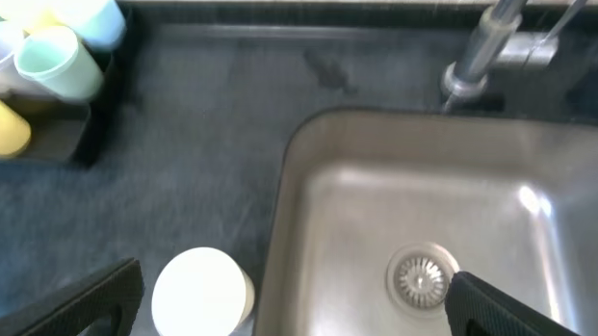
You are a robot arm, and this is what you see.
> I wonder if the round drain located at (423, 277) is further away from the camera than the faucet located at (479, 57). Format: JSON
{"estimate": true}
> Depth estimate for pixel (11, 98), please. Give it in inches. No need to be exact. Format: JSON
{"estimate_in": 16}
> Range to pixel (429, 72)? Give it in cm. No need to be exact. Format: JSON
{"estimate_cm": 42}
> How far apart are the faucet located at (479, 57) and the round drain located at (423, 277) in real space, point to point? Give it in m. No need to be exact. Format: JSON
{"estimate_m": 0.31}
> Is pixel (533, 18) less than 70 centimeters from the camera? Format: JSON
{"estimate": true}
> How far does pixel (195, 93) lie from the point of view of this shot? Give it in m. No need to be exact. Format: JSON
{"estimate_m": 0.44}
